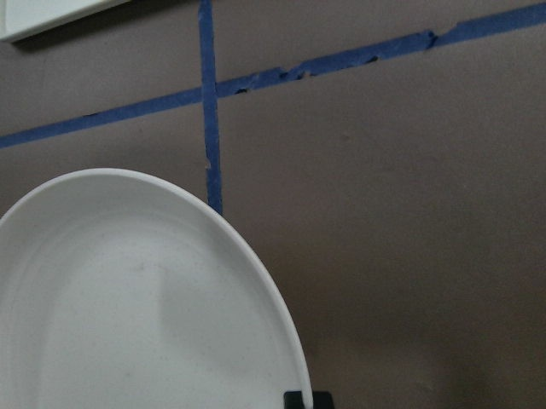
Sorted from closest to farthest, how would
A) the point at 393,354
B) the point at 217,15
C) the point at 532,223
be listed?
the point at 532,223 → the point at 393,354 → the point at 217,15

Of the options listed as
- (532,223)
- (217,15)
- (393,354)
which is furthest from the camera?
(217,15)

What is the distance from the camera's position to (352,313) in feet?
0.680

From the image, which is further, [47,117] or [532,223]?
[47,117]

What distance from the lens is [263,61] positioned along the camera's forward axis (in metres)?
0.236

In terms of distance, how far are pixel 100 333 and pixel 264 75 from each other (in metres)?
0.173

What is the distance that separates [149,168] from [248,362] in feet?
0.475

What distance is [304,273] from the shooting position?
0.717 ft

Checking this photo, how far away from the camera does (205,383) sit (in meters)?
0.189

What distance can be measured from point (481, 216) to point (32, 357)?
252 millimetres

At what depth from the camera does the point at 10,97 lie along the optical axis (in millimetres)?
327

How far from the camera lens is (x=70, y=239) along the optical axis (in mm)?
208

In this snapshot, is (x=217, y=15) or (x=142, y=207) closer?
(x=142, y=207)

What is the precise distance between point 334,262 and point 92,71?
226 mm

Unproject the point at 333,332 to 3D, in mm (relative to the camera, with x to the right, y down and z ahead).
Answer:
(32, 69, 210)

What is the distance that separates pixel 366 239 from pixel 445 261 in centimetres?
3.9

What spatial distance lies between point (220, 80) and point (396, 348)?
7.26 inches

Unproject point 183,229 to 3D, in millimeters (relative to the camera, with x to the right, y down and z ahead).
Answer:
(-43, 13, 188)

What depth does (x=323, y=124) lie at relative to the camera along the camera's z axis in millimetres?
218

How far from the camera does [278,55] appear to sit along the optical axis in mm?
232

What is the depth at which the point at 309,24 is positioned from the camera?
0.740 feet

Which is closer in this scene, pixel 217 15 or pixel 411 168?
pixel 411 168

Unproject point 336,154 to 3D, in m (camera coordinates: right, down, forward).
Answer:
(0.035, -0.026, 0.214)
